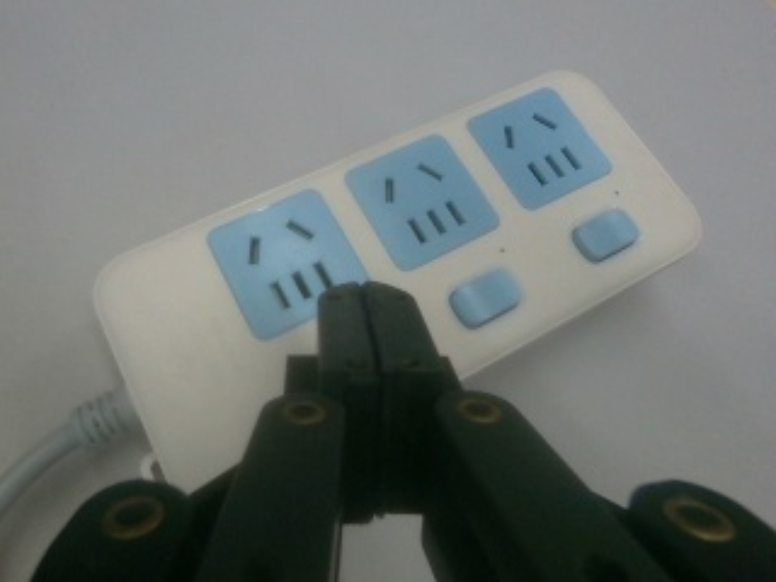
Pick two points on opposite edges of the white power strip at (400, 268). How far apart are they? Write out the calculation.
Actual size ≈ 16.3 cm
Opposite edges: (129, 386), (652, 159)
Size in pixels = √((652 - 129)² + (386 - 159)²) = 570 px
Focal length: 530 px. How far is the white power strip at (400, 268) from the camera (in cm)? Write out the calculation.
Depth = focal length × actual size / size in pixels = 530 × 16.3 / 570 = 15.2 cm
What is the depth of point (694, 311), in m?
0.177
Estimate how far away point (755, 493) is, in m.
0.159
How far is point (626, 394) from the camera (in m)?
0.166
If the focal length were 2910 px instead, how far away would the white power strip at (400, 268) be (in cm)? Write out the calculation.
Depth = focal length × actual size / size in pixels = 2910 × 16.3 / 570 = 83.2 cm
